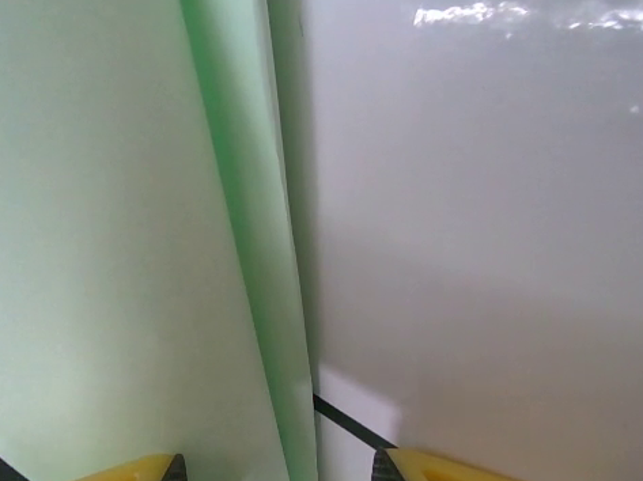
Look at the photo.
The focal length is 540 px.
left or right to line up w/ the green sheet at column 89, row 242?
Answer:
Pretty sure it's left.
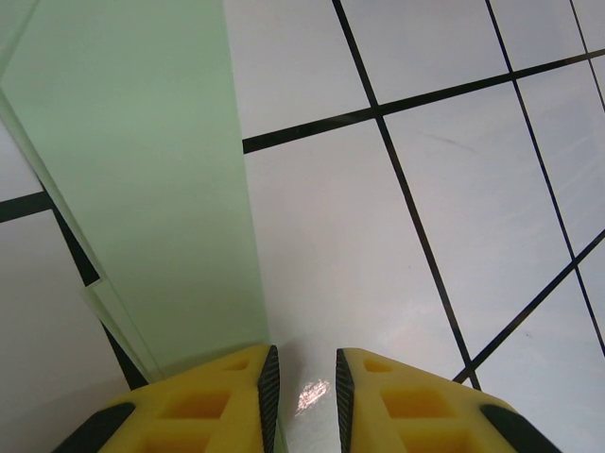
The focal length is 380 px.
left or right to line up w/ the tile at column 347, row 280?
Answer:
Pretty sure it's right.
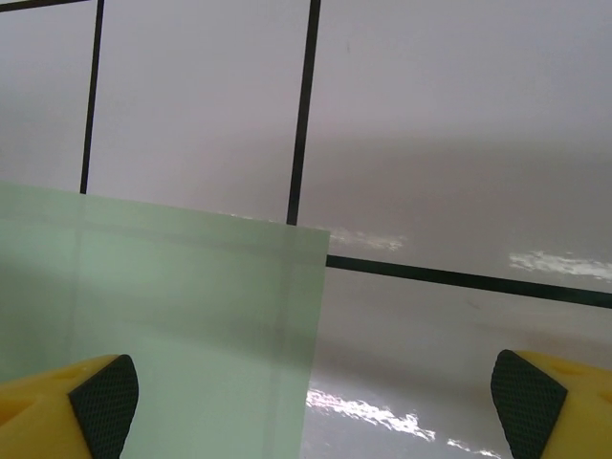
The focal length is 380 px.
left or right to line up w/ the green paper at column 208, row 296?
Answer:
Pretty sure it's left.
